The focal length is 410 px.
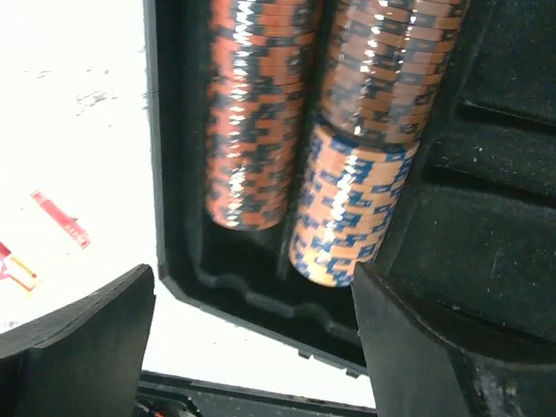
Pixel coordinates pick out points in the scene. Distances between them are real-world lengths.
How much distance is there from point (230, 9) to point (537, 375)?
5.07 inches

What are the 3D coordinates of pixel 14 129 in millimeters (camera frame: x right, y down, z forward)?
(-192, -58, 293)

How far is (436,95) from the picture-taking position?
0.475ft

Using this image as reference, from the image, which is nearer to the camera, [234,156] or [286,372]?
[234,156]

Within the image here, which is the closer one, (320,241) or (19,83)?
(320,241)

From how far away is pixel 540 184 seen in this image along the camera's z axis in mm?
165

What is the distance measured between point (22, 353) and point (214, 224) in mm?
144

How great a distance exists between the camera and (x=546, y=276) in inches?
7.31

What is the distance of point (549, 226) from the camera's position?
0.172m

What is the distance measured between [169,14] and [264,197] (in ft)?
0.254

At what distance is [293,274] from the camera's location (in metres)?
0.217

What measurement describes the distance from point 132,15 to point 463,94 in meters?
0.160

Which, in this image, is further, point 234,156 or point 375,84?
point 234,156

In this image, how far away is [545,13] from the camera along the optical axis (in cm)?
13.7

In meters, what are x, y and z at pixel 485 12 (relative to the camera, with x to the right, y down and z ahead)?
(0.064, -0.061, 0.128)

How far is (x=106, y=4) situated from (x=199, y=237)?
12.7 centimetres

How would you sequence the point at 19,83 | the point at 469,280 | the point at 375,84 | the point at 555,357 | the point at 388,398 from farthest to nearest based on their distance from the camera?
the point at 19,83
the point at 469,280
the point at 375,84
the point at 388,398
the point at 555,357

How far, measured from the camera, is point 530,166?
163 mm

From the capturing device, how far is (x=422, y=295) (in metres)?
0.215

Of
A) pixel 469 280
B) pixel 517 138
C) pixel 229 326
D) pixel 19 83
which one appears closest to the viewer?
pixel 517 138

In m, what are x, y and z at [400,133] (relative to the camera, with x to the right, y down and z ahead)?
(0.041, -0.025, 0.139)

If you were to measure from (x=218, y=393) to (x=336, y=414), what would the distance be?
13.9 cm

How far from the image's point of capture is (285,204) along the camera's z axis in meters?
0.187
